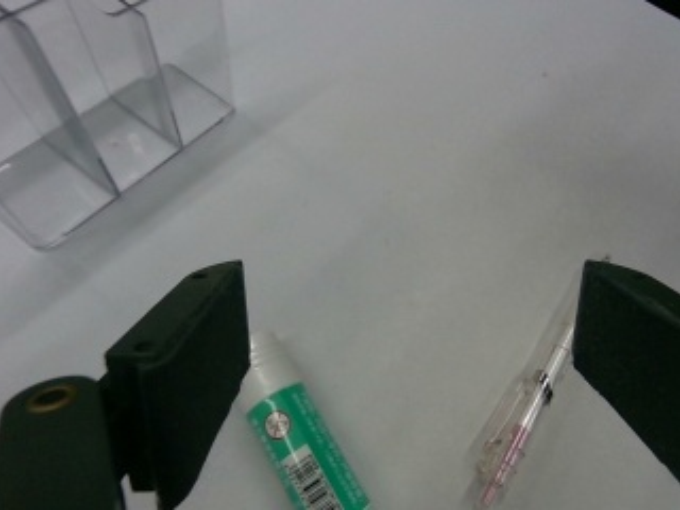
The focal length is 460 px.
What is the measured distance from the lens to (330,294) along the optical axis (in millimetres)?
222

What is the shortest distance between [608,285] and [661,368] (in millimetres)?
17

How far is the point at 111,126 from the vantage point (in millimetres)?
205

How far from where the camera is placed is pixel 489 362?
21.3 centimetres

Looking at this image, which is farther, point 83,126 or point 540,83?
point 540,83

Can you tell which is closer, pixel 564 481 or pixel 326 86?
pixel 564 481

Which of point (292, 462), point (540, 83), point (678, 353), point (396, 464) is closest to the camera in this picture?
point (678, 353)

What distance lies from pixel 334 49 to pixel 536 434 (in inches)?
10.22

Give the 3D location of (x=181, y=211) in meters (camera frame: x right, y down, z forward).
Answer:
(-0.079, -0.022, 0.237)

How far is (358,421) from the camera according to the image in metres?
0.195

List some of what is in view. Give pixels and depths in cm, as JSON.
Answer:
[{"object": "pen", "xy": [523, 417], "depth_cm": 20.2}, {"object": "glue stick", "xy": [300, 447], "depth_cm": 16.5}]

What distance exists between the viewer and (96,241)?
0.225 m

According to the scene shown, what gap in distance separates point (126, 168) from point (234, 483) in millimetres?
152

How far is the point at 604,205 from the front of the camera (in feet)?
0.873

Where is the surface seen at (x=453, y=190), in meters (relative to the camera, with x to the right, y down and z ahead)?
(0.066, -0.037, 0.260)

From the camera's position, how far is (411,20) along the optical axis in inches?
13.06

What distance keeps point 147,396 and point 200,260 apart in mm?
166

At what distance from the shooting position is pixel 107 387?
0.068 meters
